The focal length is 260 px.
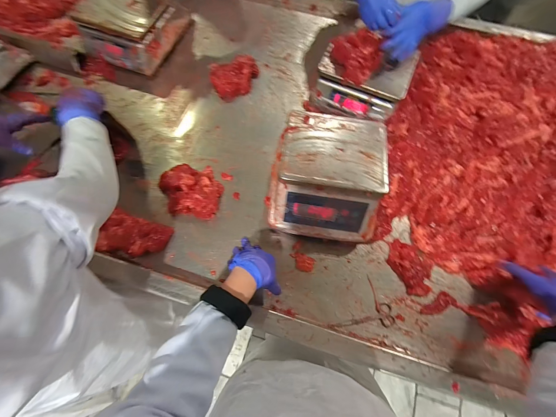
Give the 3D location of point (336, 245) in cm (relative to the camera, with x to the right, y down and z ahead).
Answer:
(13.4, 8.6, 58.9)

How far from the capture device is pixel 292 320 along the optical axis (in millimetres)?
486

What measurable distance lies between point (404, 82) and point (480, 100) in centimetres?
20.9

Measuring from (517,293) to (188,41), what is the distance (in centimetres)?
109.2

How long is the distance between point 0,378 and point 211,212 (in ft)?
1.260

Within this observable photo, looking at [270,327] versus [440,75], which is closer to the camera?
[270,327]

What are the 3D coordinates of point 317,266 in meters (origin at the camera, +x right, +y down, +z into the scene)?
(0.089, 0.129, 0.568)

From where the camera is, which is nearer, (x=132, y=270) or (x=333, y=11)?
(x=132, y=270)

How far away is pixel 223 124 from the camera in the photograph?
714mm

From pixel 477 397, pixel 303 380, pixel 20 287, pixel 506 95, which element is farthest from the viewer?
pixel 506 95

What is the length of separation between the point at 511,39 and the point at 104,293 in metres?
1.262

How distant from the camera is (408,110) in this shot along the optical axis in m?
0.667

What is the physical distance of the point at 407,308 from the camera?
0.538 metres

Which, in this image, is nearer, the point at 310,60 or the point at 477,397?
the point at 477,397

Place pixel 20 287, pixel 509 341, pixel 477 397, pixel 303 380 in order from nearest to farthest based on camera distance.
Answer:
1. pixel 20 287
2. pixel 303 380
3. pixel 477 397
4. pixel 509 341

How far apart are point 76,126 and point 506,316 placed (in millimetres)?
890

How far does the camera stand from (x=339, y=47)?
0.630 metres

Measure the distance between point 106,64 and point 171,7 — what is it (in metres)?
0.254

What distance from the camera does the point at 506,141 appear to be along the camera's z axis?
61.0 cm

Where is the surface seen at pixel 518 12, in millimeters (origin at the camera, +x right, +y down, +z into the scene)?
(1634, -1336, 1738)

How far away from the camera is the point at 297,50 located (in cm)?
81.0

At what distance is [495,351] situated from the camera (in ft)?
1.665

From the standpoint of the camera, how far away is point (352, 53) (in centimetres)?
60.5
